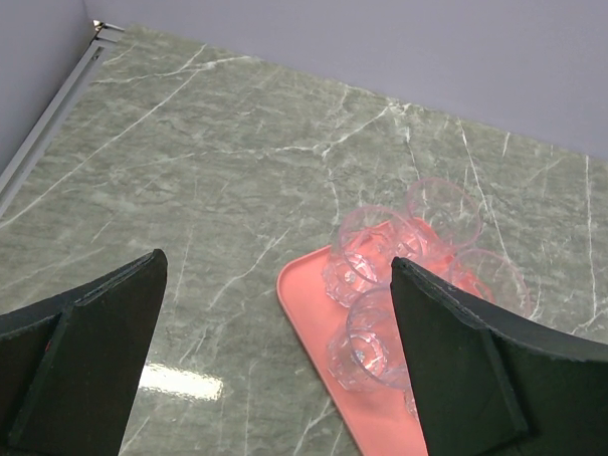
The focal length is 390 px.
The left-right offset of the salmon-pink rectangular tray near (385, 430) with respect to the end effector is 0.093 m to the right.
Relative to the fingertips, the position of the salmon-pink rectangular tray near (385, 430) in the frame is lower.
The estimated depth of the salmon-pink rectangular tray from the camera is 0.369 m.
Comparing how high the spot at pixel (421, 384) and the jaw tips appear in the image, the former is lower.
